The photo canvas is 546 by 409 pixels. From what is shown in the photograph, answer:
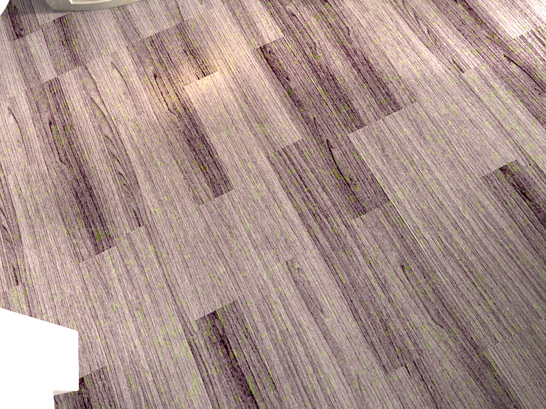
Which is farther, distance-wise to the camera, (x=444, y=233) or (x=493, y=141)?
(x=493, y=141)

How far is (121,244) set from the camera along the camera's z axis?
1.35m

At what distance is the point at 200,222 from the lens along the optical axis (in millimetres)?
1350

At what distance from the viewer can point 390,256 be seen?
49.7 inches

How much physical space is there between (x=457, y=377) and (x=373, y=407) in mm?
207

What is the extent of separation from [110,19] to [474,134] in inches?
49.7

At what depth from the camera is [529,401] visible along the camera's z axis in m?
1.11

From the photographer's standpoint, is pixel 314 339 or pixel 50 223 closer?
pixel 314 339

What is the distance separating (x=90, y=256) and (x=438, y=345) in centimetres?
93

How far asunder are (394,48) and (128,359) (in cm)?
118

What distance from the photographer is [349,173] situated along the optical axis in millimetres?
1361

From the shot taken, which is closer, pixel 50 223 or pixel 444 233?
pixel 444 233

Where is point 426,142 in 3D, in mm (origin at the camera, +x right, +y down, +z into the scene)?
(435, -177, 1373)

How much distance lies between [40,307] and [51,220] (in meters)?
0.25

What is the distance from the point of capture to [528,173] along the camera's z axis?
131 centimetres

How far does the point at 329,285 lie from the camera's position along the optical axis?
125 centimetres

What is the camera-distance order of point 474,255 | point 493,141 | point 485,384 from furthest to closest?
point 493,141 → point 474,255 → point 485,384

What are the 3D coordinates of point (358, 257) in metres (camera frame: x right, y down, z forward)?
(0.22, 0.14, 1.27)

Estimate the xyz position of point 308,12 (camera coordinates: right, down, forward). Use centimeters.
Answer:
(12, -64, 160)

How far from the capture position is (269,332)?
122 centimetres

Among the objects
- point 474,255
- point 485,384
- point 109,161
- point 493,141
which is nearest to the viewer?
point 485,384

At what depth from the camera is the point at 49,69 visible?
63.6 inches

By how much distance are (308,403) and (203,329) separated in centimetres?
31
